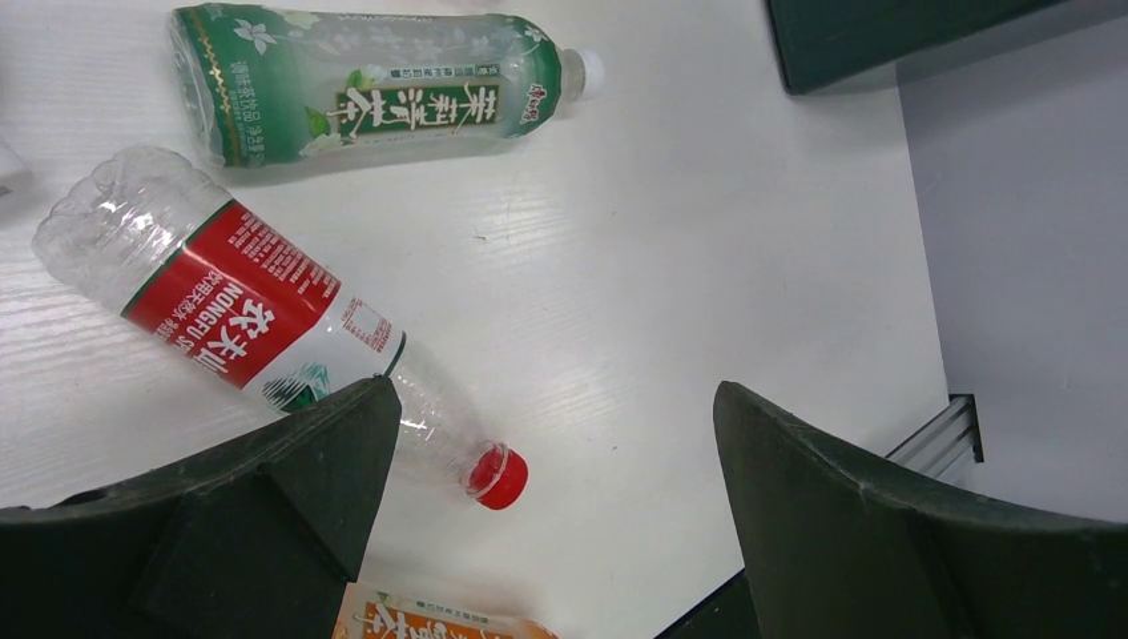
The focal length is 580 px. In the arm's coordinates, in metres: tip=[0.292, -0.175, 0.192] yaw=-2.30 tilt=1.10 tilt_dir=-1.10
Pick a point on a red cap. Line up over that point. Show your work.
Red cap: at (499, 478)
Going straight down, the gripper lands at: (357, 383)
Error right in the image ≈ 0.061 m
Error up in the image ≈ -0.049 m
Image right, in the arm's axes = (cos(yaw), sin(yaw)) = (cos(-2.30), sin(-2.30)) = (-0.666, -0.746)
Image up, in the arm's axes = (-sin(yaw), cos(yaw)) = (0.746, -0.666)
Move = error right · image right + error up · image up = 0.061 · (-0.666, -0.746) + (-0.049) · (0.746, -0.666) = (-0.077, -0.013) m
Target = tip + move = (0.292, -0.175) + (-0.077, -0.013) = (0.215, -0.188) m
Distance to move = √((-0.077)² + (-0.013)²) = 0.078 m
Already lined up (within 0.02 m)? 0.078 ≥ 0.02, so no
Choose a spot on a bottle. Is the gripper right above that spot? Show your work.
Bottle: at (150, 240)
Going straight down, the gripper lands at: (357, 383)
Error right in the image ≈ -0.091 m
Error up in the image ≈ 0.050 m
Image right, in the arm's axes = (cos(yaw), sin(yaw)) = (cos(-2.30), sin(-2.30)) = (-0.666, -0.746)
Image up, in the arm's axes = (-sin(yaw), cos(yaw)) = (0.746, -0.666)
Move = error right · image right + error up · image up = -0.091 · (-0.666, -0.746) + 0.050 · (0.746, -0.666) = (0.098, 0.035) m
Target = tip + move = (0.292, -0.175) + (0.098, 0.035) = (0.390, -0.140) m
Distance to move = √(0.098² + 0.035²) = 0.104 m
Lined up (within 0.02 m)? 0.104 ≥ 0.02, so no
